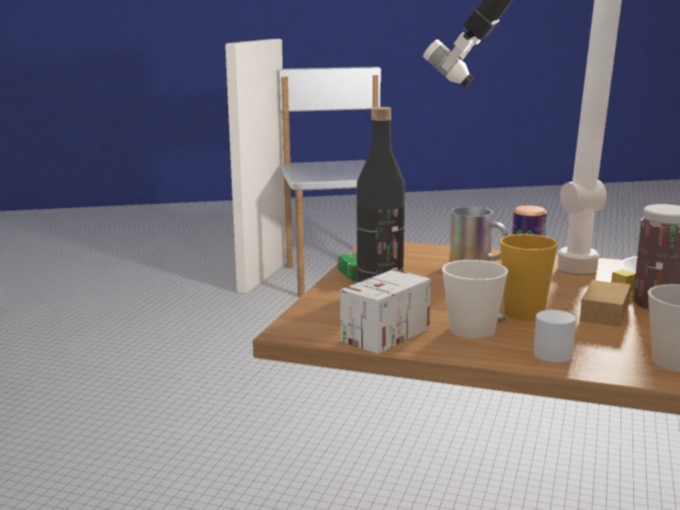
[request] Checking: how far is the cylinder at (554, 336) from my camera right now (meters)? No need to be exact. Leave out the unit.
[reply] 1.1
[request] Tell me how far into the scene the bottle at (380, 205) sits, measured from the camera. I need it in meters. No need to be exact. Leave out the unit.
[reply] 1.3
[request] Give me the range from the camera to the mug at (473, 234). I need it in meters. No need to be exact. Leave out the unit.
[reply] 1.4
[request] From this vantage point, how far off is the point at (386, 328) (meters)? No need to be exact. Leave out the unit.
[reply] 1.1
[request] What's the depth to the point at (668, 250) (meters)? No need to be exact. Leave out the unit.
[reply] 1.2
[request] how far away is the point at (361, 241) from the camera in this shot
I need it in meters. No need to be exact. Leave out the unit.
[reply] 1.3
[request] Range to the point at (124, 467) (meters)? No need to be exact. Leave out the unit.
[reply] 2.0
[request] How far is the point at (669, 358) from me, looking through this camera (meters)? No need to be exact. Leave out the unit.
[reply] 1.0
